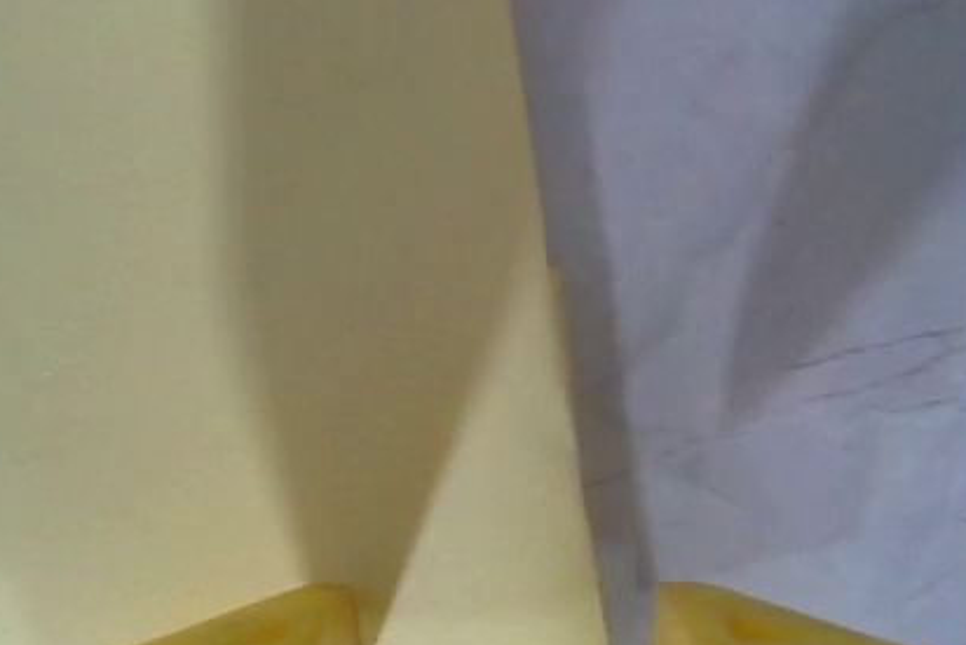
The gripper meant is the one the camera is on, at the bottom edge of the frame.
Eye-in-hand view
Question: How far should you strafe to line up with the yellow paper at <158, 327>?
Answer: Left by 3.1 cm.

